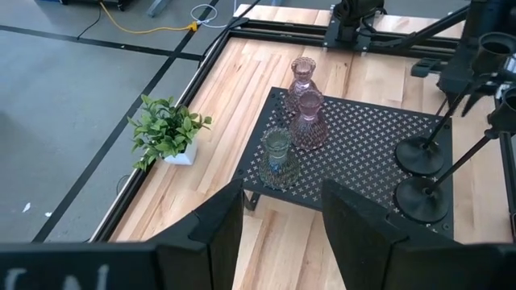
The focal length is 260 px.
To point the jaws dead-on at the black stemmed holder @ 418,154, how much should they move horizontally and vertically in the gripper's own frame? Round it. 24 cm right, 9 cm down.
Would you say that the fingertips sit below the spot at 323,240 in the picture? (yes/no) No.
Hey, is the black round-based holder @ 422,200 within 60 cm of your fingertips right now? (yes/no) Yes.
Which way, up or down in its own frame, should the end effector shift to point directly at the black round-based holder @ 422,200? Down.
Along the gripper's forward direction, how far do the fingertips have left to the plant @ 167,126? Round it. 39 cm.
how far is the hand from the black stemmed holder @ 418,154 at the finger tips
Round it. 38 cm.
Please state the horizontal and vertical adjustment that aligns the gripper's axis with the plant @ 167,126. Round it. 19 cm left, 8 cm down.
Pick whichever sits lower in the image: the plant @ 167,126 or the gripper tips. The gripper tips.
